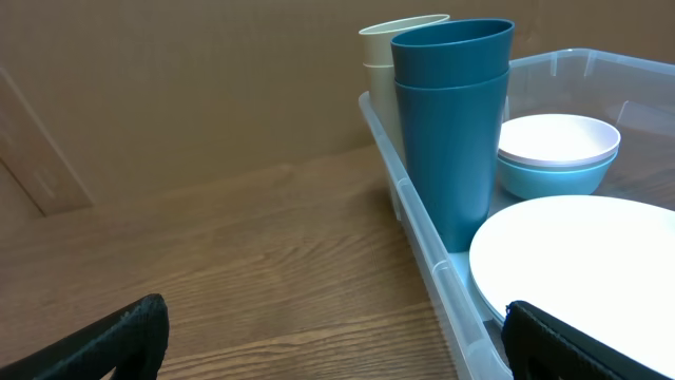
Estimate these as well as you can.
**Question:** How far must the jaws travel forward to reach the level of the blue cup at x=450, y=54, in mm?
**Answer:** Approximately 180mm.

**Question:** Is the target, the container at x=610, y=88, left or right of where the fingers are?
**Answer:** That's right.

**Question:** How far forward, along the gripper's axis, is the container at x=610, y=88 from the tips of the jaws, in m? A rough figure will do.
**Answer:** 0.31m or so.

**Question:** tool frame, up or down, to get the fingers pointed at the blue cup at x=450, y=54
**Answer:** The gripper should go up.

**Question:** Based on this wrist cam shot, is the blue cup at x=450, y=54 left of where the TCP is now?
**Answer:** no

